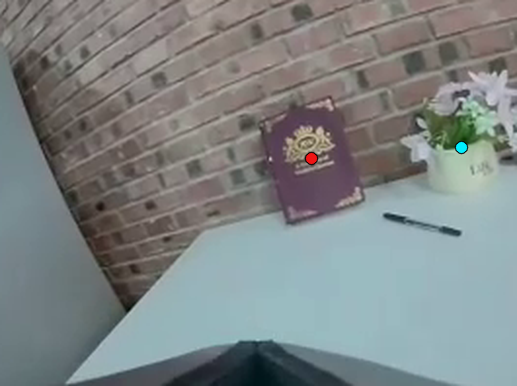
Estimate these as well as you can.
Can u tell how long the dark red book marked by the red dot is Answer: 8.8 inches
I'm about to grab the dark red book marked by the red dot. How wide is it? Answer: 6.1 inches
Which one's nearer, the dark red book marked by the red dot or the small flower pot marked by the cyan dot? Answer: the small flower pot
